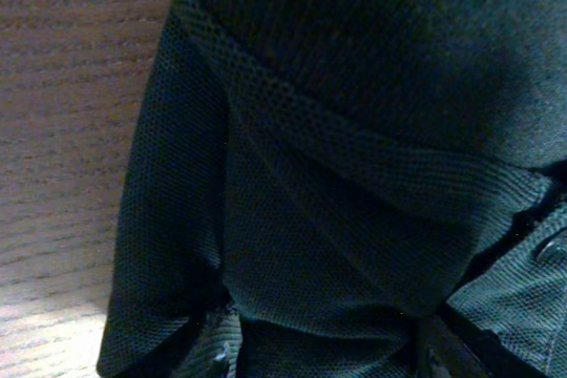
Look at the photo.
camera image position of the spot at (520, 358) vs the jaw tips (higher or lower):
lower
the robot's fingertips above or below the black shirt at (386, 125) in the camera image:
below
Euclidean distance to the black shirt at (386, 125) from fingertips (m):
0.056
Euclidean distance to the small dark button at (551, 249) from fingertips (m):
0.062
